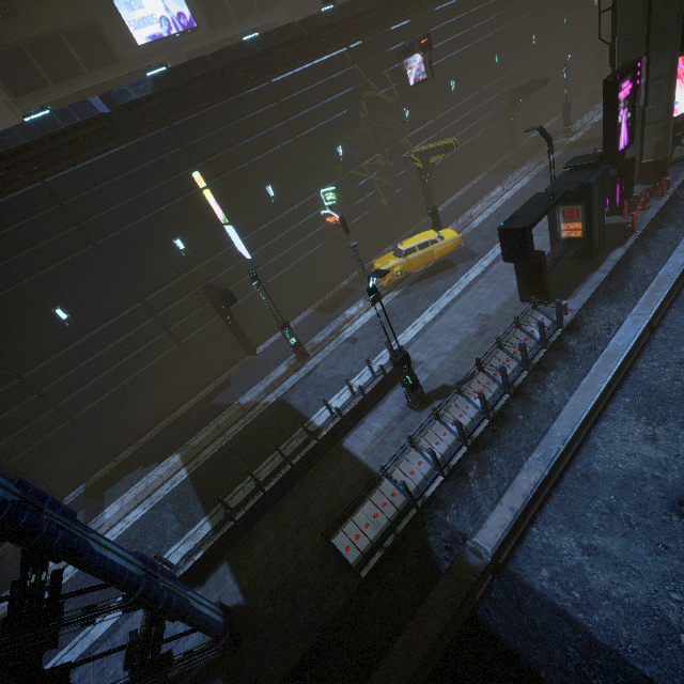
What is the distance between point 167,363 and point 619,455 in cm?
1952

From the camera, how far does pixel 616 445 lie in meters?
9.83

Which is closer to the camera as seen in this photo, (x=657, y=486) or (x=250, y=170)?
(x=657, y=486)

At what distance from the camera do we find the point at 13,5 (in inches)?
951

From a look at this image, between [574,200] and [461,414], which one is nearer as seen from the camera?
[461,414]

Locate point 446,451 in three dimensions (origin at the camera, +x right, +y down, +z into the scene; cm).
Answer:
(313, 329, 1028)

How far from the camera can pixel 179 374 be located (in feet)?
63.1

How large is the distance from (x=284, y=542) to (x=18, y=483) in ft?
22.9

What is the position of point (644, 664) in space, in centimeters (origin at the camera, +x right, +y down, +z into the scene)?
(586, 623, 661)

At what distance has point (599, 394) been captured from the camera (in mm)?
10422

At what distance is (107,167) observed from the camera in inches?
598

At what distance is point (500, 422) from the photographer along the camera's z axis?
11.0 metres

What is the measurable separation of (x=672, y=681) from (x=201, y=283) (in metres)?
20.9

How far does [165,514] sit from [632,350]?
1788 cm

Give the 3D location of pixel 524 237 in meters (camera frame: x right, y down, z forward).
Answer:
(6.38, -3.65, 11.97)

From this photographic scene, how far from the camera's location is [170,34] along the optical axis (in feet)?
88.8

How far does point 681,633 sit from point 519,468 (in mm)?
3997

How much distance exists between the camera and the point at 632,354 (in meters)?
11.6

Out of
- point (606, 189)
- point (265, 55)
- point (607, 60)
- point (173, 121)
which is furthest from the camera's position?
point (607, 60)

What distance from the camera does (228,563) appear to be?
1066 centimetres

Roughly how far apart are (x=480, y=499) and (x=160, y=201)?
18.5 metres

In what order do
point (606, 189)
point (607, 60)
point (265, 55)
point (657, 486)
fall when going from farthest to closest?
1. point (607, 60)
2. point (265, 55)
3. point (606, 189)
4. point (657, 486)

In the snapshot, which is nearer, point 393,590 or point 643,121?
point 393,590
